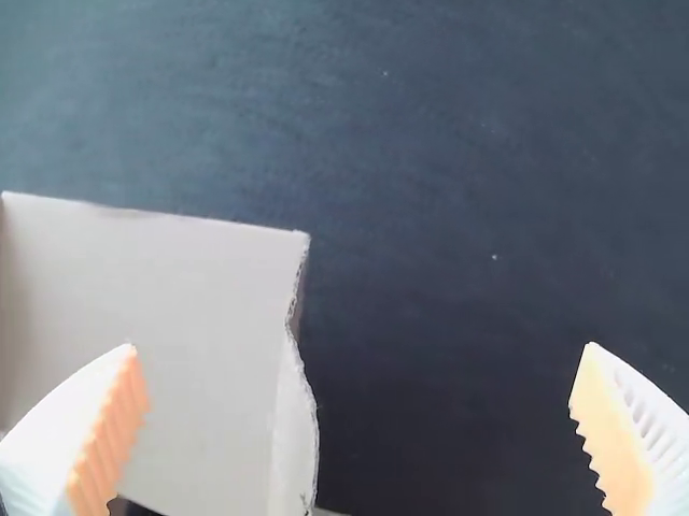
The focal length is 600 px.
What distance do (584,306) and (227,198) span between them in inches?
8.44

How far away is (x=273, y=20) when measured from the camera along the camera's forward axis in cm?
37.5

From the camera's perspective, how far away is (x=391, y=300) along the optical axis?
31.2 centimetres

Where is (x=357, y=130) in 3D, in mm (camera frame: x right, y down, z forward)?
(3, -82, 338)

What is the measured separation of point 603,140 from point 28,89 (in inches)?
18.25

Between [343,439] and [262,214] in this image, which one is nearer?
[343,439]

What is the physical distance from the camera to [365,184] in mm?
330

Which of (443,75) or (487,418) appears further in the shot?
(443,75)

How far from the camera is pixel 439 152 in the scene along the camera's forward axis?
12.72 inches

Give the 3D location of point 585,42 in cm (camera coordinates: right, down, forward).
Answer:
(14.4, -14.2, 31.5)

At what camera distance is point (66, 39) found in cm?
43.6

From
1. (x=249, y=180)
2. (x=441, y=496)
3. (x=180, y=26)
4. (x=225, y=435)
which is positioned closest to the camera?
(x=225, y=435)

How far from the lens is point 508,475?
27.6cm

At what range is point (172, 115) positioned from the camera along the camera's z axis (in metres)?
0.38

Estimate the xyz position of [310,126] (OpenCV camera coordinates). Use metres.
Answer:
(-0.025, -0.087, 0.347)

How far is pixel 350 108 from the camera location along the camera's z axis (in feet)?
1.13

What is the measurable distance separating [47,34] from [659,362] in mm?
556

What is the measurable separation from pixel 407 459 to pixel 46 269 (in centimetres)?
19.9

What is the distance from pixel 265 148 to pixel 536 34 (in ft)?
0.60

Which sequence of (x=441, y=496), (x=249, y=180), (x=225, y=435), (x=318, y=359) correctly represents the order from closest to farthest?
1. (x=225, y=435)
2. (x=441, y=496)
3. (x=318, y=359)
4. (x=249, y=180)

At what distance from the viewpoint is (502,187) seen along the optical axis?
1.015 feet

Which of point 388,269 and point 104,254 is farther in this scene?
point 388,269

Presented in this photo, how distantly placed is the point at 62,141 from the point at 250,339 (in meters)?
0.31
